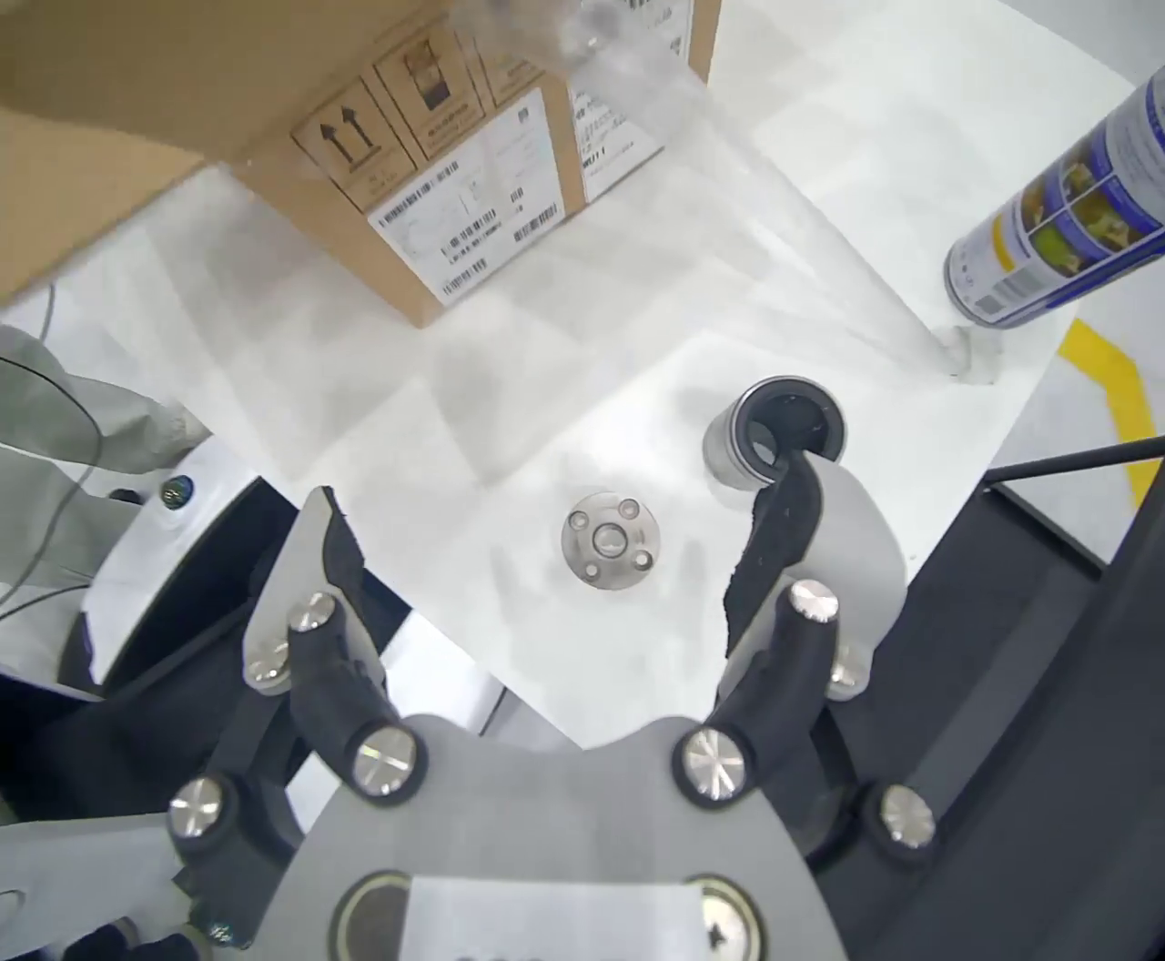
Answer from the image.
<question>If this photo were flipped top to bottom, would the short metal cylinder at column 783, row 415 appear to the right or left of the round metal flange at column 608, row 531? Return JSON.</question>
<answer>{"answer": "right"}</answer>
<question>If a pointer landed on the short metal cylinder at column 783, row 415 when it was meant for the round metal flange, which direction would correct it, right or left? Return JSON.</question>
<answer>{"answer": "left"}</answer>
